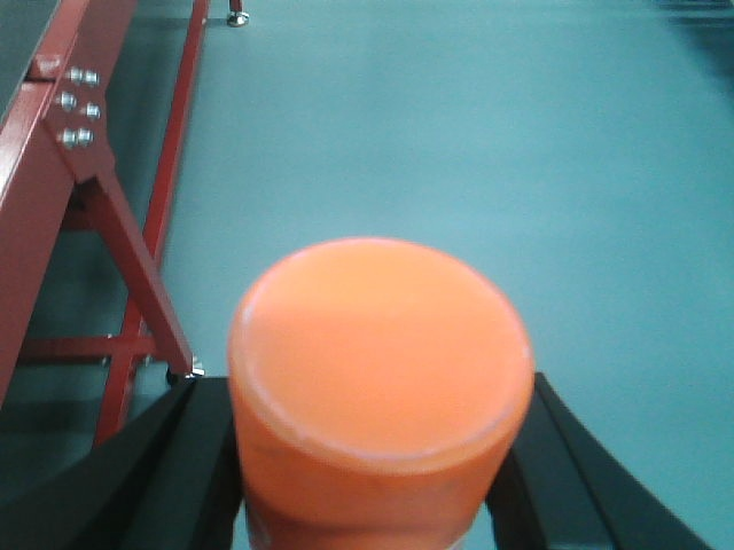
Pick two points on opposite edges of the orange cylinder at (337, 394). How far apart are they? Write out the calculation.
Real span ≈ 5.0 cm
Edges: (231, 394), (532, 394)
Apparent span = 532 - 231 = 301 px
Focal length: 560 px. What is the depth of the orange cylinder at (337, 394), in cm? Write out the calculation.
Depth = focal length * real span / apparent span = 560 * 5.0 / 301 = 9.3 cm
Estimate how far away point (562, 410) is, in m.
0.127
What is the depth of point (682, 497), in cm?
109.1
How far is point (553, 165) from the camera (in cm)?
158.1
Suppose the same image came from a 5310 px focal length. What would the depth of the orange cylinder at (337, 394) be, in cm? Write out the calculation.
Depth = focal length * real span / apparent span = 5310 * 5.0 / 301 = 88.2 cm
